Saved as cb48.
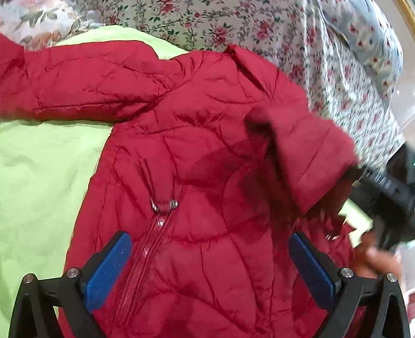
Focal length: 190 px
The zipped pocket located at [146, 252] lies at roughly 154 mm from the camera.
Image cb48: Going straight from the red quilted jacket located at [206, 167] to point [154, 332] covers 190 mm.
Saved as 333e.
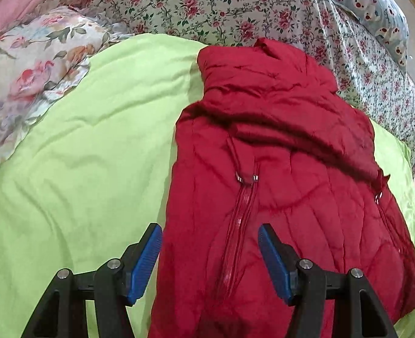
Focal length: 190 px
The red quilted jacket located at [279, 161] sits 237 mm from the camera.
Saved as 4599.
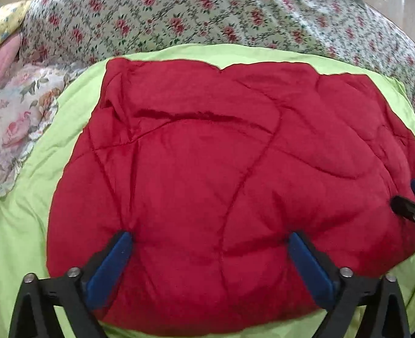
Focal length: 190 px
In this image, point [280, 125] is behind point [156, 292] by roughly 59 mm.
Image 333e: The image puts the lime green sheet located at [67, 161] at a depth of 188 mm.
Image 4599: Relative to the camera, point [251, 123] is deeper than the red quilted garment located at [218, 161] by 24 mm.
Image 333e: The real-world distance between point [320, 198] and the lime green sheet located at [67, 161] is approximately 336 mm.
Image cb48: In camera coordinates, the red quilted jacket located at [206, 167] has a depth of 232 mm.
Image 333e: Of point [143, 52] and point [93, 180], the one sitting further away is point [143, 52].
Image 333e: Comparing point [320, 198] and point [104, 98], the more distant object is point [104, 98].
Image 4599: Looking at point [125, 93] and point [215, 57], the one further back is point [215, 57].
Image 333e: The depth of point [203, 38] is 382 mm.
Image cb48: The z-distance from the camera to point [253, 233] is 218 mm.
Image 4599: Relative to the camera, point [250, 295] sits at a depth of 86 mm.
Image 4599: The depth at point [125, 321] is 86 mm.
